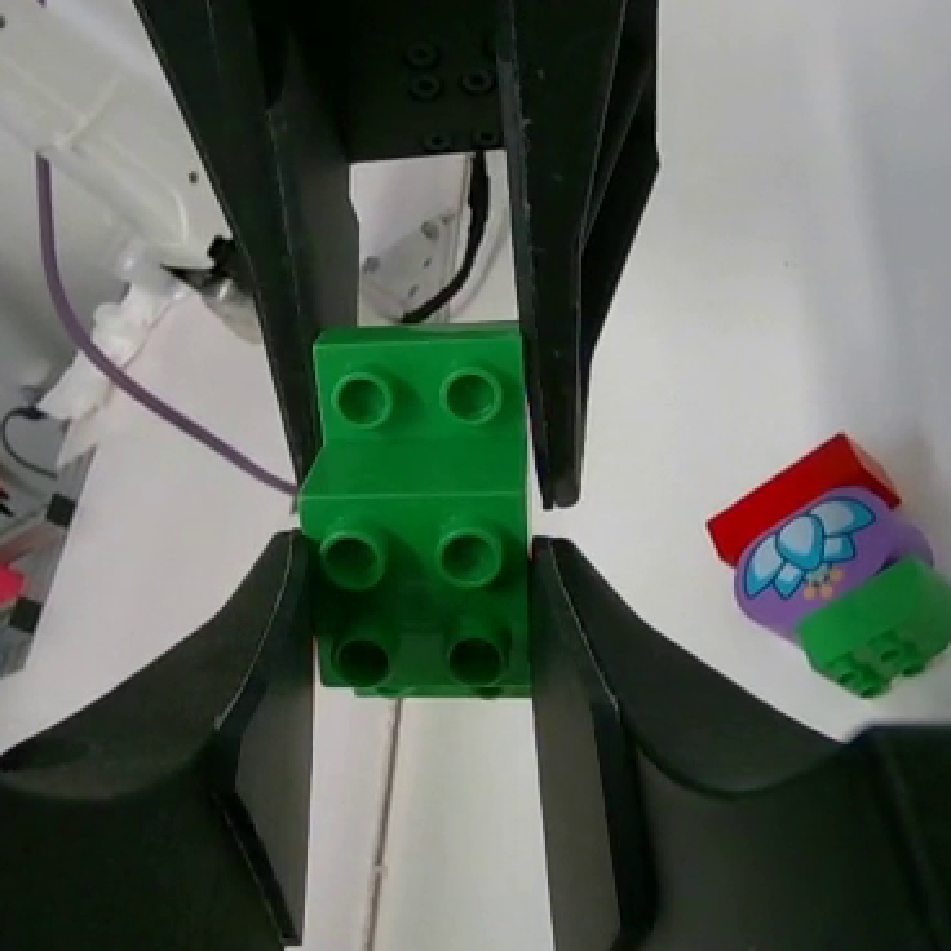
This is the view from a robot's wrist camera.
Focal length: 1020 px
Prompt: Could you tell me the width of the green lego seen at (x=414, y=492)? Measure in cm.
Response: About 3.1 cm

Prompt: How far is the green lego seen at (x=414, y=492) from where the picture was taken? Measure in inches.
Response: About 5.5 in

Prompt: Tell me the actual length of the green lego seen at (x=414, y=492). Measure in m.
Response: About 0.053 m

